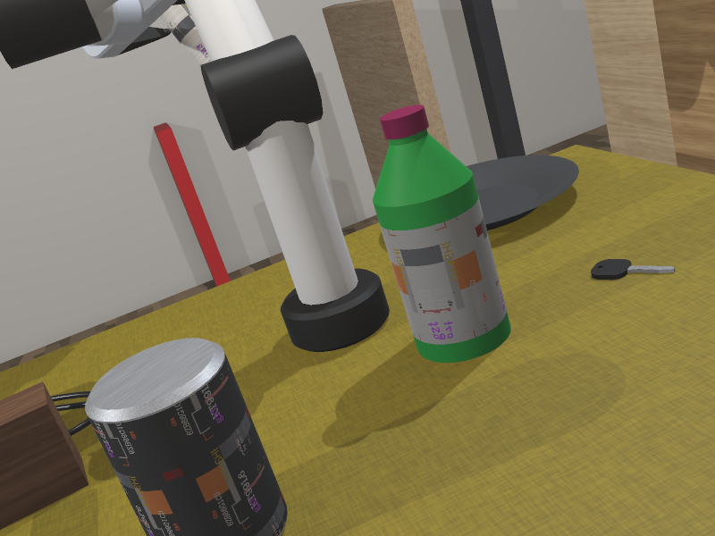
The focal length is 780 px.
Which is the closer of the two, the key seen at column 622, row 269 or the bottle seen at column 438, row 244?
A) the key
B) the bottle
B) the bottle
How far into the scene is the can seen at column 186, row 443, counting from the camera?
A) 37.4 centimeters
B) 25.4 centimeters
A) 37.4 centimeters
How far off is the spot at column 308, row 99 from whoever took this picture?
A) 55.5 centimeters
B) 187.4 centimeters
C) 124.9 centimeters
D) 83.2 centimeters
A) 55.5 centimeters
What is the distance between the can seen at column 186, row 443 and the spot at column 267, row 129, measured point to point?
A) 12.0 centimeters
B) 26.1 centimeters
B) 26.1 centimeters
